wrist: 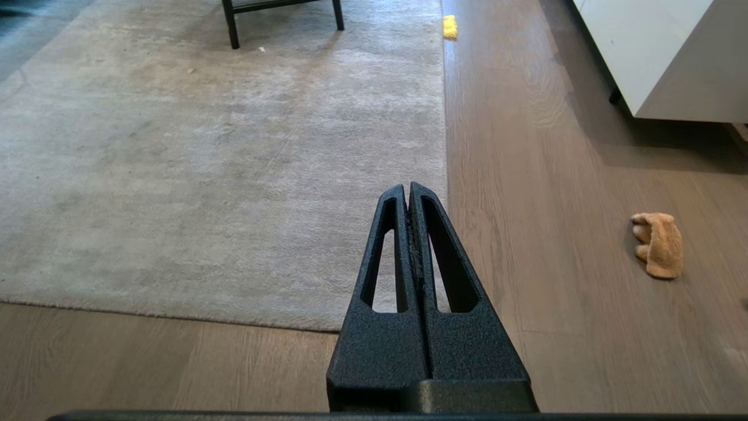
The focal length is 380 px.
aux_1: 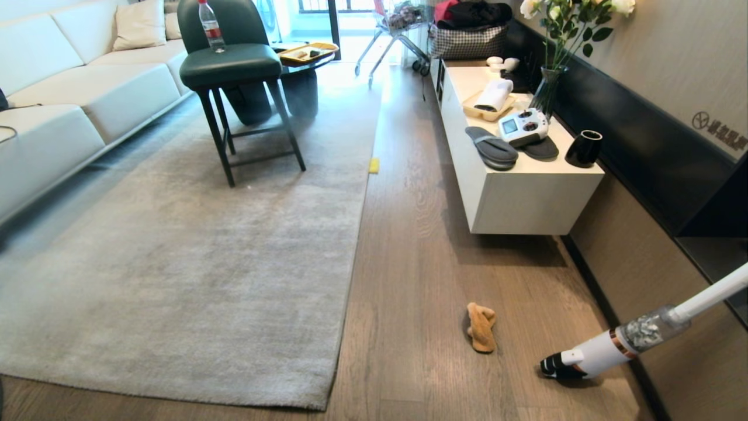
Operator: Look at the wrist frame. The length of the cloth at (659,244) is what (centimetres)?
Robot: Roughly 14 centimetres at its longest.
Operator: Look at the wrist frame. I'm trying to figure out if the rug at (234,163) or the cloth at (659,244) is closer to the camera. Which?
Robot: the cloth
